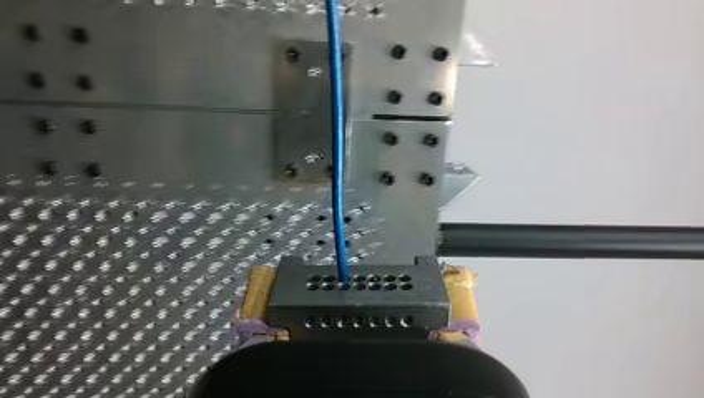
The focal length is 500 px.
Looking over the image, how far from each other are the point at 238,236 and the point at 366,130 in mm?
126

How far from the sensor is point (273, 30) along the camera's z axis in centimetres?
33.9

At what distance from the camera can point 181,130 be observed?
13.98 inches

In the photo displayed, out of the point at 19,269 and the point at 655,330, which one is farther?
the point at 655,330

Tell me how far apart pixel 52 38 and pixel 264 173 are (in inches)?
6.42

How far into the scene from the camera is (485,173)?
0.423 meters

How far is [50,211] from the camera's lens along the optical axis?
0.367 m

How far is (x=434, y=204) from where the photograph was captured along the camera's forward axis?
38.4cm

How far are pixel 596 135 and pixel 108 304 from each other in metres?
0.416

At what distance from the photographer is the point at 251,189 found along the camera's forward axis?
0.372 metres

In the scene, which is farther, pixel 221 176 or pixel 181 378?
pixel 181 378

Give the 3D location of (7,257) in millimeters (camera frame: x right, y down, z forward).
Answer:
(-259, 34, 375)

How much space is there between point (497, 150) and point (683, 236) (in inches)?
7.42

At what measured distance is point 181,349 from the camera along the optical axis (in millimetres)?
409

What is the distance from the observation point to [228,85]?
1.142 ft

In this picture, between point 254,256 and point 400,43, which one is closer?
point 400,43

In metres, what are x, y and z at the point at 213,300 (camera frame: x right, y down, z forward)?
(-0.112, 0.070, 0.396)
